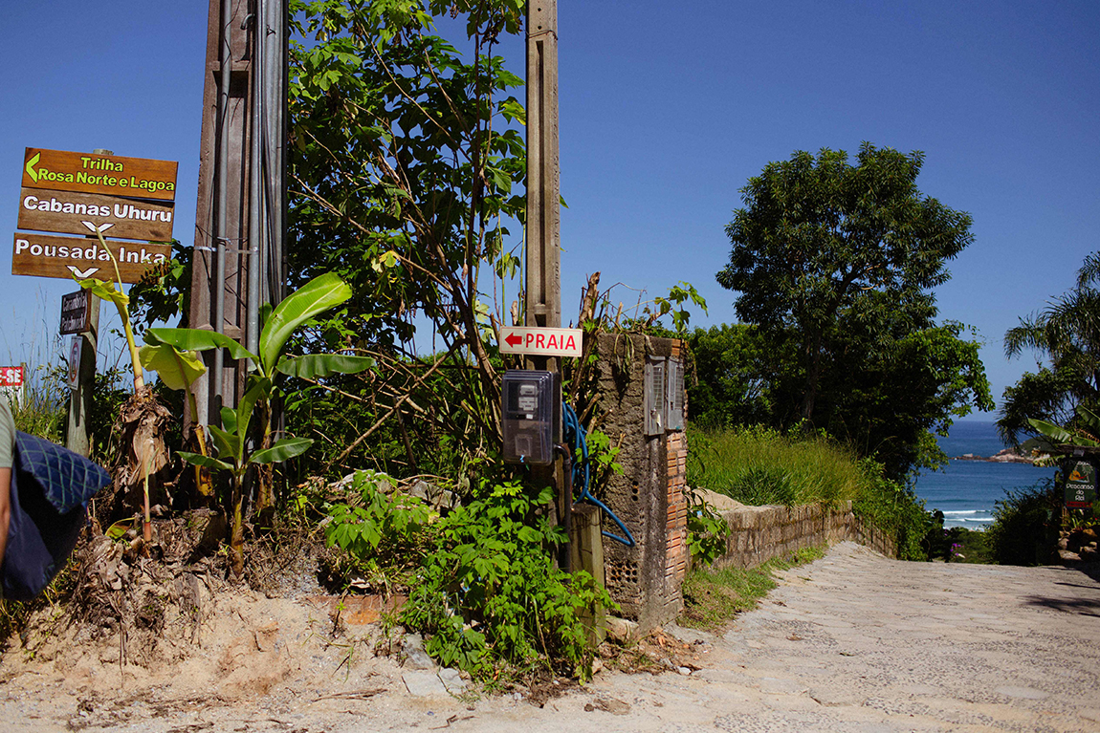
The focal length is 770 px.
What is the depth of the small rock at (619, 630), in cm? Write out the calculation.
Edge pixels: (605, 629), (638, 629)
Physical size: about 22.4 cm
Size in pixels = 638 - 605 = 33 px
Distance from the camera = focal length * physical size / size in pixels = 770 * 22.4 / 33 = 522.7 cm
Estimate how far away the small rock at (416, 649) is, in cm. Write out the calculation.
Edge pixels: (418, 633), (418, 669)
Physical size: about 21.3 cm
Size in pixels = 669 - 633 = 36 px
Distance from the camera = focal length * physical size / size in pixels = 770 * 21.3 / 36 = 455.6 cm
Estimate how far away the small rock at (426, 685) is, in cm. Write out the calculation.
Edge pixels: (402, 674), (446, 694)
Physical size: about 27.3 cm
Size in pixels = sqrt((446 - 402)^2 + (694 - 674)^2) = 48 px
Distance from the camera = focal length * physical size / size in pixels = 770 * 27.3 / 48 = 437.9 cm
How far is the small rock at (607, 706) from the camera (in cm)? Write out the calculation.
Edge pixels: (585, 704), (630, 709)
Physical size: about 25.6 cm
Size in pixels = sqrt((630 - 585)^2 + (709 - 704)^2) = 45 px
Distance from the camera = focal length * physical size / size in pixels = 770 * 25.6 / 45 = 438.0 cm
